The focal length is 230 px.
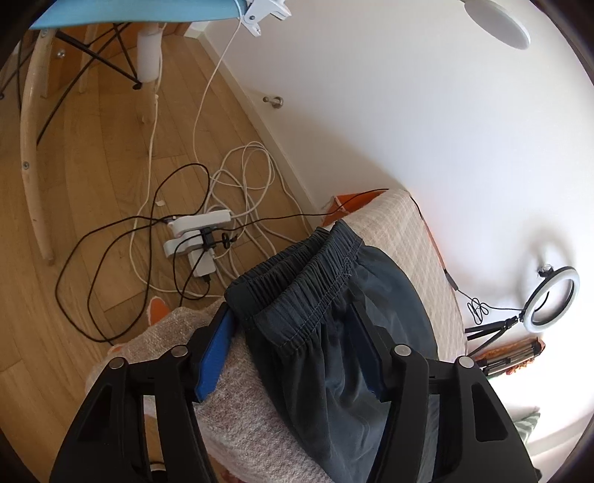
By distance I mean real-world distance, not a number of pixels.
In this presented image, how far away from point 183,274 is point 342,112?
0.60 m

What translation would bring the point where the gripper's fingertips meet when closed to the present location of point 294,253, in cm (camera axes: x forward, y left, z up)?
(0.7, -0.1, 3.1)

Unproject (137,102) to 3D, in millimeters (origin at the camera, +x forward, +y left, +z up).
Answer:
(442, 441, 413)

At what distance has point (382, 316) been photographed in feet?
0.49

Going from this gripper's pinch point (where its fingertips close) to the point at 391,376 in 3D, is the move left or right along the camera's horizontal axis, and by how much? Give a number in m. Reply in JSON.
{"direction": "right", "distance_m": 0.034}

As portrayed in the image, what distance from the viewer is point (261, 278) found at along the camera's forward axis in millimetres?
114

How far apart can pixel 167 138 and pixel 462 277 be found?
2.996ft

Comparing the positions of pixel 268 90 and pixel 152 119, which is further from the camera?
pixel 268 90

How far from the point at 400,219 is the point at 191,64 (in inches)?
37.89

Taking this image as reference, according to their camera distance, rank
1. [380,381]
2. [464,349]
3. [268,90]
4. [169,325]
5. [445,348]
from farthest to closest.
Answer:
[268,90], [464,349], [445,348], [169,325], [380,381]

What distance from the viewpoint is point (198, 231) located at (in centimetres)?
42.0

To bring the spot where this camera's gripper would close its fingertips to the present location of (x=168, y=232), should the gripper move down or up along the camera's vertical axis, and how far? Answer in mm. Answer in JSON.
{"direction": "up", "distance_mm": 66}

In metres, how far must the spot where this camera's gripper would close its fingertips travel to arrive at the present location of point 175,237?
0.36

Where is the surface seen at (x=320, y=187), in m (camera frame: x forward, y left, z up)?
(0.714, -0.089, 0.190)

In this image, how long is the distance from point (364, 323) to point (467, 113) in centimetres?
62.8

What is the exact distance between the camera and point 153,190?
0.43 metres

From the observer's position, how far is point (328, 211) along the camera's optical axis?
2.362 ft

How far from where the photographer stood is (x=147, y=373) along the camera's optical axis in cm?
6.1

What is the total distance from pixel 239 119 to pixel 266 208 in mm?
370

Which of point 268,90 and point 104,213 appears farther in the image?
point 268,90

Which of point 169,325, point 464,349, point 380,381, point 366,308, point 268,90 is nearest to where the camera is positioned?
point 380,381

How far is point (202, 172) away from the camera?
540 mm

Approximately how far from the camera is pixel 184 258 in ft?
1.43

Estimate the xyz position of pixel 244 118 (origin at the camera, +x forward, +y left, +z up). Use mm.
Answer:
(734, 177, 472)

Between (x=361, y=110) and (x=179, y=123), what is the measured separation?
1.713 feet

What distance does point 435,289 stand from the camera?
14.18 inches

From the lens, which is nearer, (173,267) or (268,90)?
(173,267)
